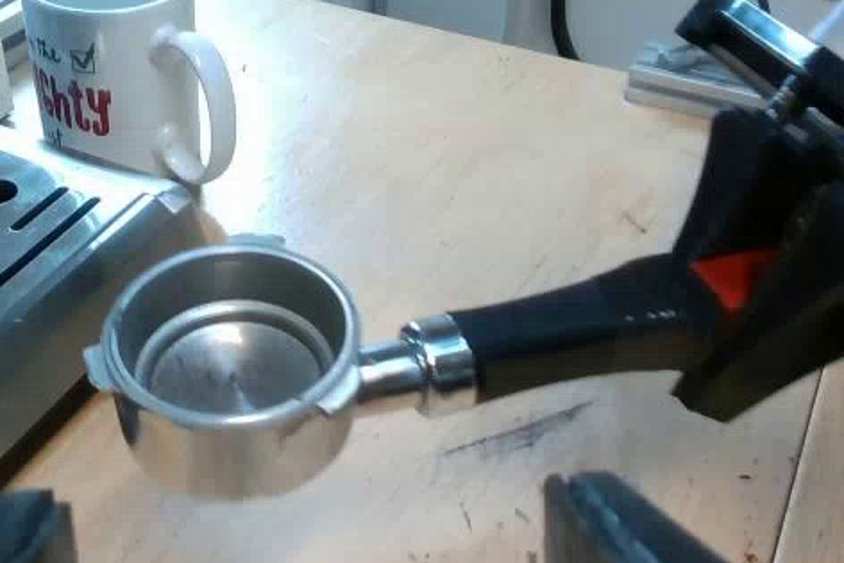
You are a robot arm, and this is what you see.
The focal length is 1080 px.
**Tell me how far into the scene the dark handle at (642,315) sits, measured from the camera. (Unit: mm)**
approximately 285 mm

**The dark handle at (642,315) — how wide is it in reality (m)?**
approximately 0.025 m

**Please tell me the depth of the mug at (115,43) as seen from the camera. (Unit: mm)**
approximately 489 mm

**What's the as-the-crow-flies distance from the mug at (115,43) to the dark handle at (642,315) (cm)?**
approximately 29.3 cm

